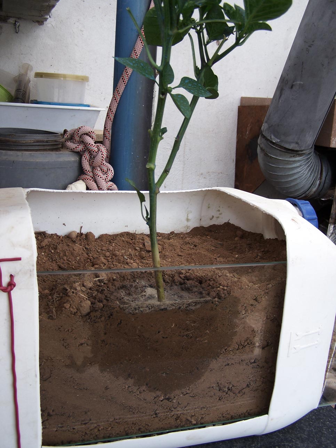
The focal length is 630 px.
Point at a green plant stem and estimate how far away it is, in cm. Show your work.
Location: (150, 165)
Edge pixels: (159, 299), (166, 6)
Size in pixels = √((166 − 159)² + (299 − 6)²) = 293 px
Real size ≈ 36.0 cm
Depth = focal length × real size / size in pixels = 630 × 36.0 / 293 = 77.4 cm
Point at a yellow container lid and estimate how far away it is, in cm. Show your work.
Location: (62, 76)
Edge pixels: (34, 74), (88, 78)
Size in pixels = √((88 − 34)² + (78 − 74)²) = 54 px
Real size ≈ 11.2 cm
Depth = focal length × real size / size in pixels = 630 × 11.2 / 54 = 130.7 cm
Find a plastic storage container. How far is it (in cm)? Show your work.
Location: (61, 88)
Edge pixels: (36, 85), (85, 89)
Size in pixels = √((85 − 36)² + (89 − 85)²) = 49 px
Real size ≈ 10.2 cm
Depth = focal length × real size / size in pixels = 630 × 10.2 / 49 = 131.1 cm
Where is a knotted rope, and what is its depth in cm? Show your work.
Location: (91, 158)
Edge pixels: (76, 129), (107, 189)
Size in pixels = √((107 − 76)² + (189 − 129)²) = 68 px
Real size ≈ 12.1 cm
Depth = focal length × real size / size in pixels = 630 × 12.1 / 68 = 112.1 cm
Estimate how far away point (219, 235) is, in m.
0.965
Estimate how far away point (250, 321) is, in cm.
82.2
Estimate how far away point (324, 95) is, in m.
1.269
